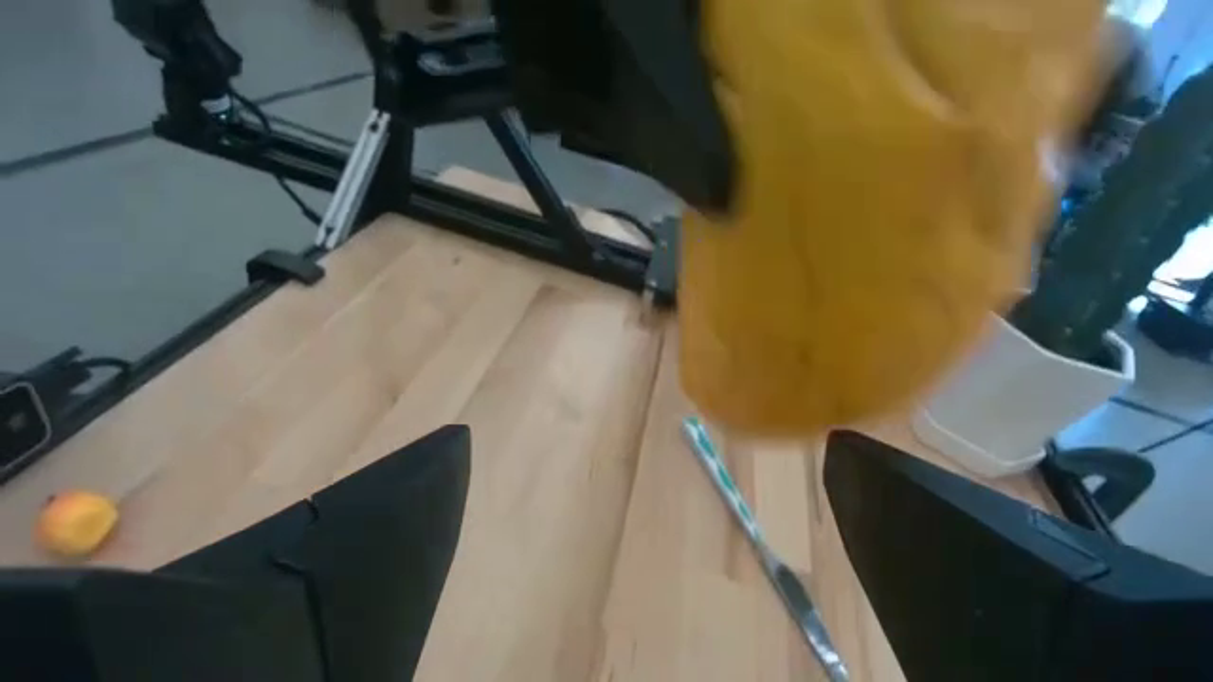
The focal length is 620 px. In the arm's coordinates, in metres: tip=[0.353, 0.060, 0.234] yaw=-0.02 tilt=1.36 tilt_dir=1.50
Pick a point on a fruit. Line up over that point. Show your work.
Fruit: at (872, 211)
Where the gripper would land: (661, 448)
Offset right in the image ≈ 0.015 m
Offset up in the image ≈ 0.000 m
Image right, in the arm's axes = (cos(yaw), sin(yaw)) = (cos(-0.02), sin(-0.02)) = (1.000, -0.020)
Image up, in the arm's axes = (-sin(yaw), cos(yaw)) = (0.020, 1.000)
Move = offset right · image right + offset up · image up = 0.015 · (1.000, -0.020) + 0.000 · (0.020, 1.000) = (0.015, 0.000) m
New position = tip + move = (0.353, 0.060) + (0.015, 0.000) = (0.368, 0.060) m
Distance to move = √(0.015² + 0.000²) = 0.015 m
Already lined up (within 0.02 m)? 0.015 < 0.02, so yes
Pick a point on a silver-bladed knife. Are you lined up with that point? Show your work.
Silver-bladed knife: at (759, 552)
Where the gripper would land: (661, 448)
Offset right in the image ≈ 0.162 m
Offset up in the image ≈ 0.193 m (measured in the arm's xy plane; from this camera angle, the point appears below the landing spot)
Image right, in the arm's axes = (cos(yaw), sin(yaw)) = (cos(-0.02), sin(-0.02)) = (1.000, -0.020)
Image up, in the arm's axes = (-sin(yaw), cos(yaw)) = (0.020, 1.000)
Move = offset right · image right + offset up · image up = 0.162 · (1.000, -0.020) + 0.193 · (0.020, 1.000) = (0.166, 0.190) m
New position = tip + move = (0.353, 0.060) + (0.166, 0.190) = (0.519, 0.250) m
Distance to move = √(0.166² + 0.190²) = 0.252 m
Lined up (within 0.02 m)? 0.252 ≥ 0.02, so no
